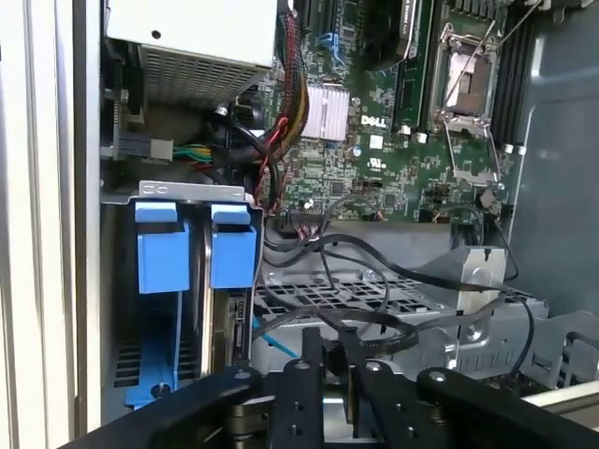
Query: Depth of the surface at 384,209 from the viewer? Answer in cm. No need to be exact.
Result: 36 centimetres
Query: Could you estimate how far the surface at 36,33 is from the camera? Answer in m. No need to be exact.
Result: 0.25 metres
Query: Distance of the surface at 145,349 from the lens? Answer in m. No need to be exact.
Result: 0.24 metres
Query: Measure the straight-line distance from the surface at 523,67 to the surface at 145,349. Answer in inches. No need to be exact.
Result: 17 inches
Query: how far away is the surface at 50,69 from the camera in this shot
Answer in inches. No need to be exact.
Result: 10 inches
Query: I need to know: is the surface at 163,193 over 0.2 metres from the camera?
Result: No
